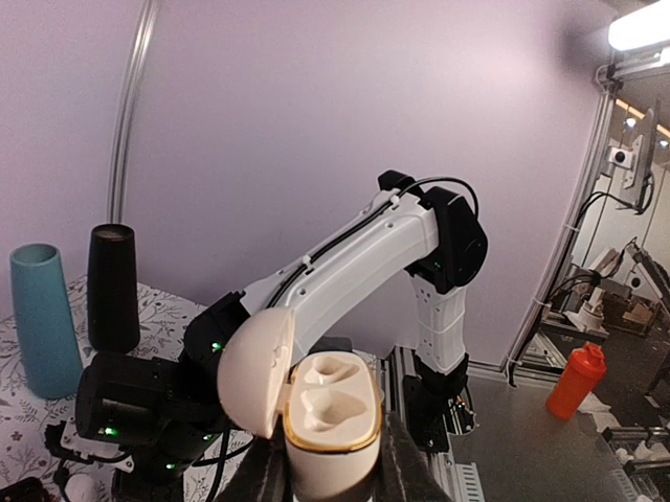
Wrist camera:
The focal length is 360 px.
<question>From where the camera stands, is the open white glossy charging case at (333, 413) or pixel (139, 23) closer?
a) pixel (139, 23) b) the open white glossy charging case at (333, 413)</question>
<answer>b</answer>
<question>How far does pixel (482, 180) lie from the point of view of this shot?
a) 0.664m b) 0.310m</question>
<answer>a</answer>
<question>If you measured straight from pixel (586, 154) to the open white glossy charging case at (333, 413) with a ruler, what would you get?
a) 0.110m b) 0.415m c) 0.214m d) 0.803m</question>
<answer>d</answer>
<question>What's the z-distance of pixel (348, 97) from the camera?
a) 1.240m b) 0.655m</question>
<answer>b</answer>
<question>Any idea how far pixel (192, 326) is from pixel (272, 158)?
a) 0.495m b) 0.243m</question>
<answer>a</answer>
<question>Say the depth of pixel (272, 158).
a) 0.271m b) 0.168m c) 0.437m d) 0.705m</question>
<answer>d</answer>
